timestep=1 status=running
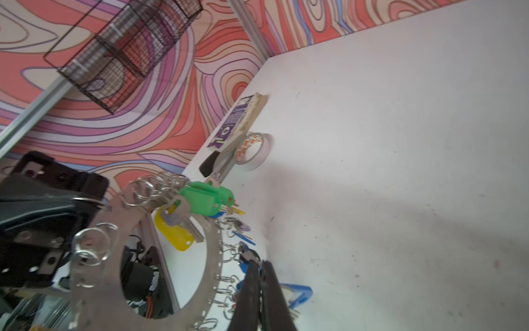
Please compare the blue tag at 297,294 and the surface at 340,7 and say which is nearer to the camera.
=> the blue tag at 297,294
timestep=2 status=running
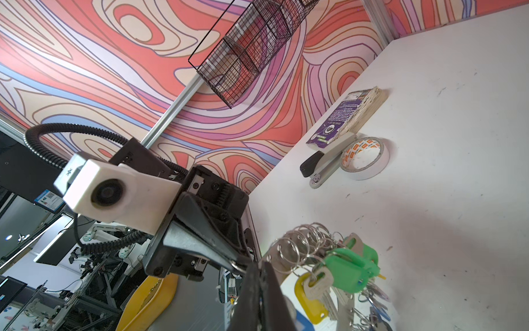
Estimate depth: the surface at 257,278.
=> 3.2 inches
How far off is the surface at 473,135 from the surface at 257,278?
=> 15.6 inches
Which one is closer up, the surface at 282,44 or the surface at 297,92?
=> the surface at 282,44
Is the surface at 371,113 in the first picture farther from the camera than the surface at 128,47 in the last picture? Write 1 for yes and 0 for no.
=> 0
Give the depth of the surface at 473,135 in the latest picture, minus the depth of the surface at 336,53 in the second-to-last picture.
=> -8.2 inches
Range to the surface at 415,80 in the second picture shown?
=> 18.3 inches
